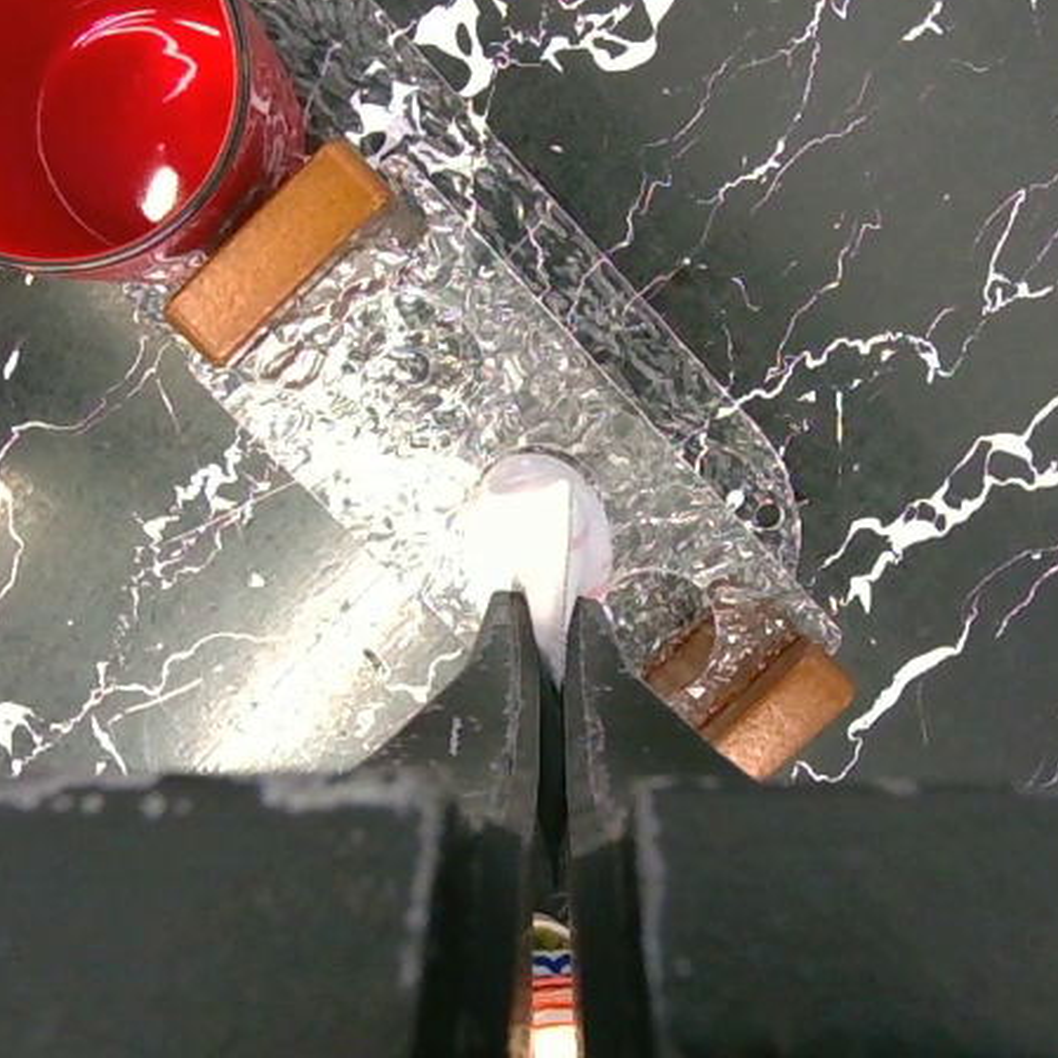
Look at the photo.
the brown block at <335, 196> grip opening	0.7 inches
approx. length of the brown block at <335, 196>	2.3 inches
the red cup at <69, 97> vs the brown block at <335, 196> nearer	The brown block
